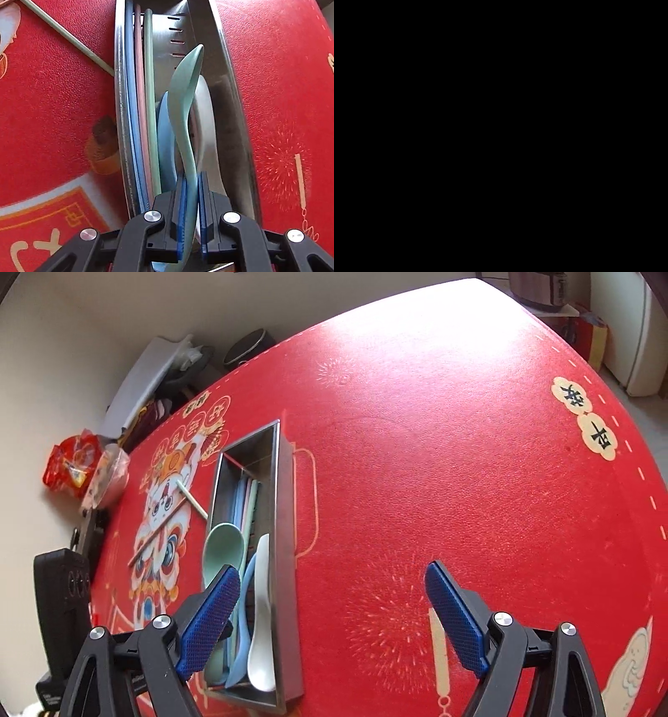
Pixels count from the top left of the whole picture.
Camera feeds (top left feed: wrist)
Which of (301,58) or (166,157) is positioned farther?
(301,58)

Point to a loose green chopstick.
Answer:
(57, 26)

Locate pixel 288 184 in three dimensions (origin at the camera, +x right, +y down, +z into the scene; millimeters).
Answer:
(138, 58, 207)

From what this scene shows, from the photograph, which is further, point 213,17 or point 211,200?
point 213,17

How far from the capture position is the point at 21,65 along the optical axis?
5.68 inches

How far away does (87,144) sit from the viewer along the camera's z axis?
153 millimetres

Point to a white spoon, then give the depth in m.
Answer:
(204, 114), 0.156 m

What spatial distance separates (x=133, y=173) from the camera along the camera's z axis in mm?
122

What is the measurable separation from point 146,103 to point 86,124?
0.165 feet

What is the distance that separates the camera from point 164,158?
0.493ft

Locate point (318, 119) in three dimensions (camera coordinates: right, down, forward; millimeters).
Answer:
(223, -22, 250)

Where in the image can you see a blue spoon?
[166,128]

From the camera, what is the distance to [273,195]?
19.7 centimetres

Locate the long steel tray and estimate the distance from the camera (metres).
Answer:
(223, 51), 0.160 metres

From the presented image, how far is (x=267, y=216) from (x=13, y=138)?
0.247 metres

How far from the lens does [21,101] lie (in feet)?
0.461

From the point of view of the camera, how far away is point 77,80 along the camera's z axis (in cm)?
15.9

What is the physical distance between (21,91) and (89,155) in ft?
0.270

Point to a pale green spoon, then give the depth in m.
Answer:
[184, 101], 0.110 m

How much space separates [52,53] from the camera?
15.5 cm

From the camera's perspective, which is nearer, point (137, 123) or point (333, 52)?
point (137, 123)

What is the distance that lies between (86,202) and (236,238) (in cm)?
11.6
